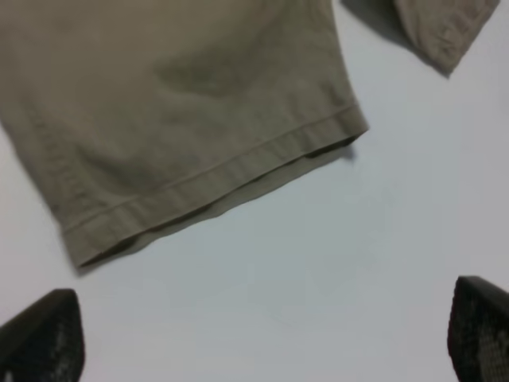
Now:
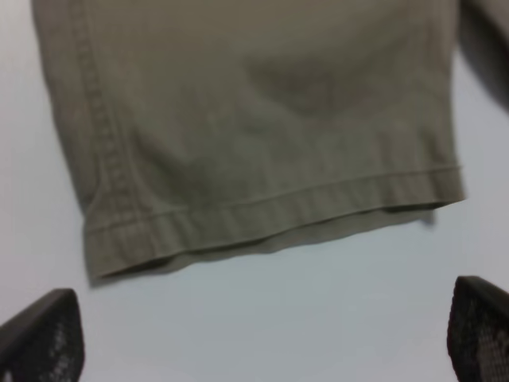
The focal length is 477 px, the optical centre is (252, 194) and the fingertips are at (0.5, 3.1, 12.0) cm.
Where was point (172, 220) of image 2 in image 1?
[127, 208]
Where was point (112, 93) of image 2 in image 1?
[53, 122]
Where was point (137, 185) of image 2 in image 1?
[91, 188]
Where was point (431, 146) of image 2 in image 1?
[331, 93]
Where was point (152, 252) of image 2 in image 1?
[116, 236]
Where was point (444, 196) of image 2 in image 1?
[352, 132]
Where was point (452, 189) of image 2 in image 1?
[356, 123]
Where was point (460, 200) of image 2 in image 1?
[366, 131]
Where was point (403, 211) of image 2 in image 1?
[323, 153]
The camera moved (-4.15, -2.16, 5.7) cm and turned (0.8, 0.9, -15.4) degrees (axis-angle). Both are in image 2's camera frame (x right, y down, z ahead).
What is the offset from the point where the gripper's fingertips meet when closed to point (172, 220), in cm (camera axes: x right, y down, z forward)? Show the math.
Same point in image 1: (127, 208)
Lens distortion: small
Without the rotation = (127, 208) rotated by (-0.8, -0.9, 15.4) degrees = (119, 180)
Disparity in x = 119 − 172 = -53 px
Pixels from centre = 119 − 252 = -133 px
Depth = (focal length × move right − pixels from centre × move ahead) ÷ disparity = (477 × (-4.15) − (-133) × 5.7) ÷ (-53) = (-1979.55 − (-758.1)) ÷ (-53) = -1221.45 ÷ (-53) = 23.0 cm
Right of the camera = (x − centre x) × depth ÷ focal length = (172 − 252) × 23.0 ÷ 477 = -3.9 cm
Down from the camera = (y − centre y) × depth ÷ focal length = (220 − 194) × 23.0 ÷ 477 = 1.3 cm
From the fingertips = (right, down, depth) − fingertips = (-3.9, 1.3, 23.0) − (0.5, 3.1, 12.0) = (-4.4, -1.8, 11.0) cm
Would closing now pinch that exact spot? no
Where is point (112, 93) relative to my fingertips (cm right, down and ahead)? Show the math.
Same point in image 1: (53, 122)
Lens distortion: small
Without the rotation = (53, 122) rotated by (-0.8, -0.9, 15.4) degrees = (70, 77)
Disparity in x = 70 − 112 = -42 px
Pixels from centre = 70 − 252 = -182 px
Depth = (focal length × move right − pixels from centre × move ahead) ÷ disparity = (477 × (-4.15) − (-182) × 5.7) ÷ (-42) = (-1979.55 − (-1037.4)) ÷ (-42) = -942.15 ÷ (-42) = 22.4 cm
Right of the camera = (x − centre x) × depth ÷ focal length = (112 − 252) × 22.4 ÷ 477 = -6.6 cm
Down from the camera = (y − centre y) × depth ÷ focal length = (93 − 194) × 22.4 ÷ 477 = -4.7 cm
From the fingertips = (right, down, depth) − fingertips = (-6.6, -4.7, 22.4) − (0.5, 3.1, 12.0) = (-7.1, -7.8, 10.4) cm
Would closing now pinch that exact spot? no
